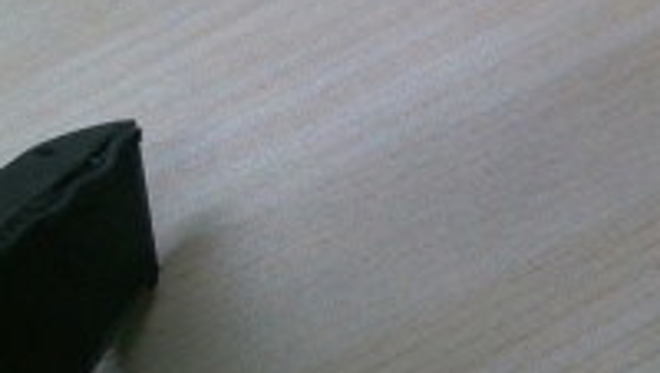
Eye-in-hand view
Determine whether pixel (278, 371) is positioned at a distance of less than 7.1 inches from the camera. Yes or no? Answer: yes
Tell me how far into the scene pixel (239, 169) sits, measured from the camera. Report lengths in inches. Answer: Close to 4.2 inches.
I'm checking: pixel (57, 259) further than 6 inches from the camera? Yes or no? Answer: no
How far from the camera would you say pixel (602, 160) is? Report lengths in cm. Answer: Somewhere near 9.8 centimeters.
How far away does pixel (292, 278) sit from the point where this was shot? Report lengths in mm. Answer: It's 99 millimeters away.
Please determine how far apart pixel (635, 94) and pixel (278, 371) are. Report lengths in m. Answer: 0.064 meters or so.
